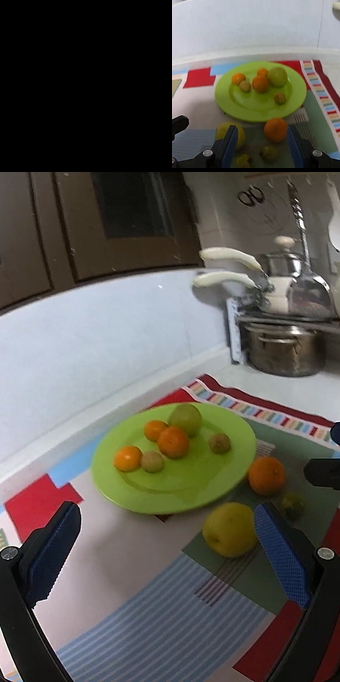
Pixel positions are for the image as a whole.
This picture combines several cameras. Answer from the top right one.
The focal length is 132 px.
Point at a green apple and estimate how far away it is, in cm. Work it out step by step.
Position in the image: (277, 77)
Edge pixels: (274, 67), (282, 86)
Apparent size = sqrt((282 - 274)**2 + (86 - 67)**2) = 21 px
Physical size ~ 4.9 cm
Distance = focal length * physical size / apparent size = 132 * 4.9 / 21 = 30.8 cm
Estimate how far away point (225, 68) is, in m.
0.400
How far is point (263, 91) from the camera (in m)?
0.306
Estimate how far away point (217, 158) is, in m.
0.073
